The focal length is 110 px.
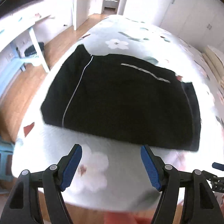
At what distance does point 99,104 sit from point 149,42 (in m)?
0.691

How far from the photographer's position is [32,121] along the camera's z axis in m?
0.287

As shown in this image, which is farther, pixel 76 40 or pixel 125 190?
pixel 76 40

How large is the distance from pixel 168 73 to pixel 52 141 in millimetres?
461

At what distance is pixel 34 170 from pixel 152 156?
33.7cm

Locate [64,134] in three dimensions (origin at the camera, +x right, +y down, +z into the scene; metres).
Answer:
(-0.137, 0.064, 0.284)

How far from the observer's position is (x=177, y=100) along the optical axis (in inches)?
12.60

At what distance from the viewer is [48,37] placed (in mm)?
1226

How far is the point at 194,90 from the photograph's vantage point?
0.361m

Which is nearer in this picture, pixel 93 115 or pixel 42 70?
pixel 93 115

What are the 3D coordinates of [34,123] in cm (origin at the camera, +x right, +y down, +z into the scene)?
(-25.6, 3.5, 28.4)

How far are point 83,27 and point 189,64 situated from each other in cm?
208.9

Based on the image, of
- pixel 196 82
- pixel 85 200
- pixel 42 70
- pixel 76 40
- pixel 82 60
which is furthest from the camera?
pixel 76 40

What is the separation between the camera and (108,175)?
257 millimetres

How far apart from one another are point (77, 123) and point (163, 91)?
274 millimetres

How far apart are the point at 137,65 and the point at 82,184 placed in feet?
1.314

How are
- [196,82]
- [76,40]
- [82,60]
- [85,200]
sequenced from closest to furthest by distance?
[85,200] → [82,60] → [196,82] → [76,40]

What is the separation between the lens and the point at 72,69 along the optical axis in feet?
0.956

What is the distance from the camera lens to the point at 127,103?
272mm

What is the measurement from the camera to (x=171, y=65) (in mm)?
545

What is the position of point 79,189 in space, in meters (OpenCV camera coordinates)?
(-0.092, 0.213, 0.229)

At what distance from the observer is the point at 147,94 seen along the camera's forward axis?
29.0 cm
